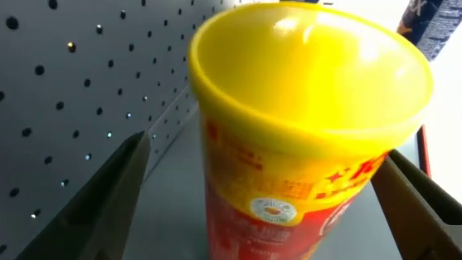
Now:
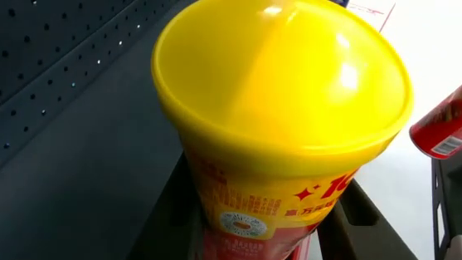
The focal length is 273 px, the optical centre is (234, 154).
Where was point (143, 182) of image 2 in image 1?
out of view
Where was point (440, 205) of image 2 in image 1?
out of view
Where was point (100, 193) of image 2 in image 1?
out of view
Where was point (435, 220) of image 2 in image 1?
out of view
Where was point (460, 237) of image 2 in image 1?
out of view
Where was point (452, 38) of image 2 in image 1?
out of view
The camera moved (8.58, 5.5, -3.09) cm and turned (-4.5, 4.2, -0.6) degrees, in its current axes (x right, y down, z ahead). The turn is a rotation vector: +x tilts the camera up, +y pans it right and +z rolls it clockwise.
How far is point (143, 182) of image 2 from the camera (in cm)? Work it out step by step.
Match in image 1: out of view, so can't triangulate
Depth by eye ≈ 28.2 cm
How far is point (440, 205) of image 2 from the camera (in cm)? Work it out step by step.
Match in image 1: out of view, so can't triangulate
Depth by eye ≈ 44.6 cm
